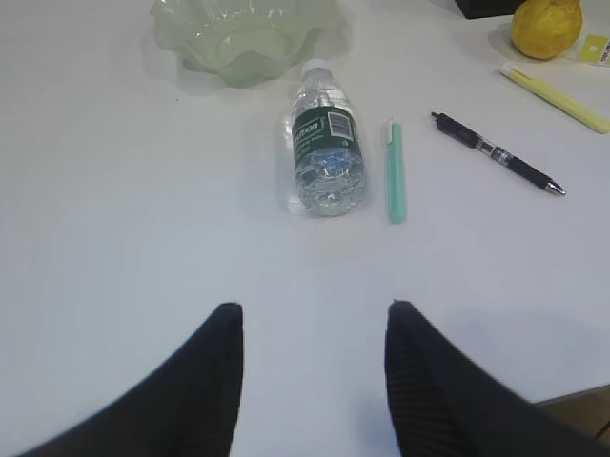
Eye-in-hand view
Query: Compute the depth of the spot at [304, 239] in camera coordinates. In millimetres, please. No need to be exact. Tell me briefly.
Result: Roughly 402 mm from the viewpoint.
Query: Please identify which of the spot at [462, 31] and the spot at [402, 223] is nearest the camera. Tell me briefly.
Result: The spot at [402, 223] is closer.
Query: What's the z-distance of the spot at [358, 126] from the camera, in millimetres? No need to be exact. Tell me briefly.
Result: 487 mm, roughly.
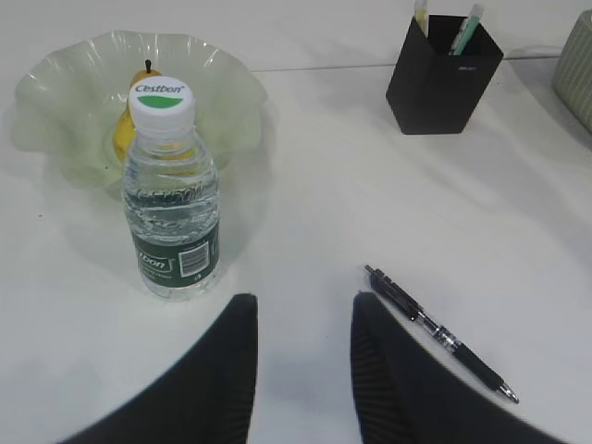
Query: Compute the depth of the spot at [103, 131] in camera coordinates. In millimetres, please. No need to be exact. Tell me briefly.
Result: Roughly 449 mm from the viewpoint.
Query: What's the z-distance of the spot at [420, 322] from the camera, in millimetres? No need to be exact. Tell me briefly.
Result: 363 mm, roughly.
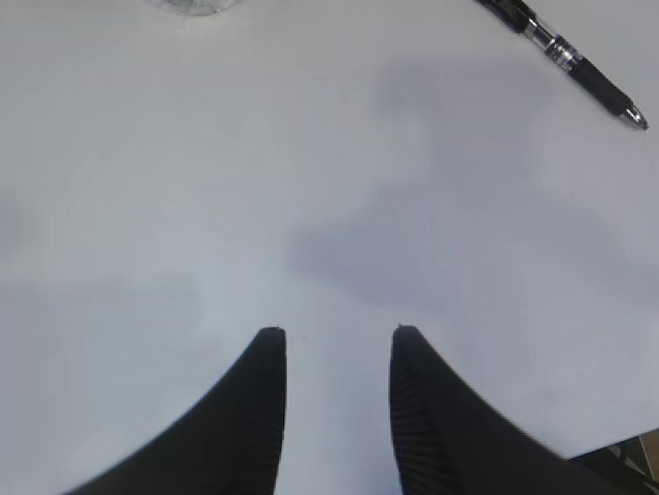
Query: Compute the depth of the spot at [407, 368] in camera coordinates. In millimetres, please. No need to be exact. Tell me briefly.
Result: Roughly 98 mm from the viewpoint.
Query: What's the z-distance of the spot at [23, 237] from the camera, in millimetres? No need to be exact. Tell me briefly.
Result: 258 mm, roughly.
